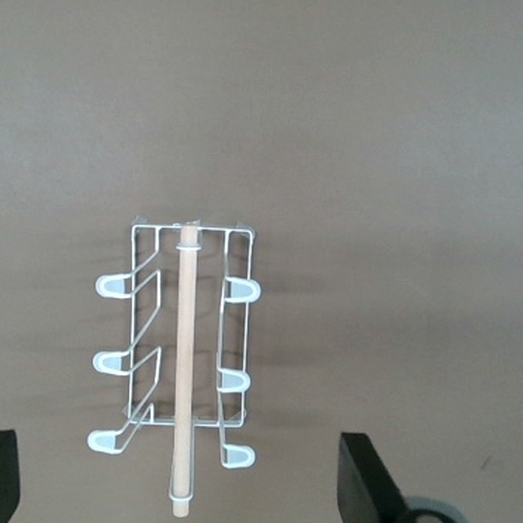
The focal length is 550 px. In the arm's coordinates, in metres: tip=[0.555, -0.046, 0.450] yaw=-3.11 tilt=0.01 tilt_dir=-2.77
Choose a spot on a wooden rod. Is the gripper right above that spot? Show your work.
Wooden rod: at (182, 478)
Where the gripper would land: (197, 305)
Error right in the picture ≈ -0.017 m
Error up in the picture ≈ -0.148 m
Picture right, in the arm's axes = (cos(yaw), sin(yaw)) = (cos(-3.11), sin(-3.11)) = (-1.000, -0.032)
Picture up, in the arm's axes = (-sin(yaw), cos(yaw)) = (0.032, -1.000)
Move = error right × picture right + error up × picture up = -0.017 × (-1.000, -0.032) + (-0.148) × (0.032, -1.000) = (0.012, 0.149) m
New position = tip + move = (0.555, -0.046) + (0.012, 0.149) = (0.567, 0.103) m
Distance to move = √(0.012² + 0.149²) = 0.149 m
Lined up (within 0.02 m)? 0.149 ≥ 0.02, so no
